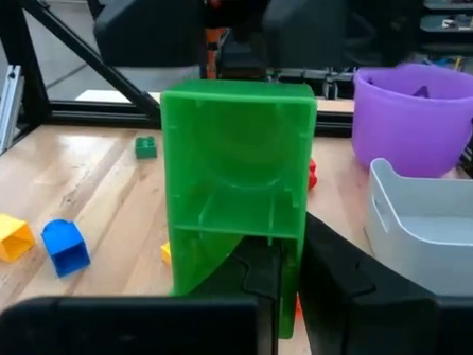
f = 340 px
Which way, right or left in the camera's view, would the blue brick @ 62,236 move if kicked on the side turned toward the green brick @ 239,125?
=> left
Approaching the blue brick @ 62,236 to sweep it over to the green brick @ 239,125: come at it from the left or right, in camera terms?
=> left
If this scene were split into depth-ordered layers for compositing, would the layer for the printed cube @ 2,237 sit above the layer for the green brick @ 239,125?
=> no
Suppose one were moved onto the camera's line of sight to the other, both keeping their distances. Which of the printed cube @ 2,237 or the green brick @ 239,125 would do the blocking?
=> the green brick
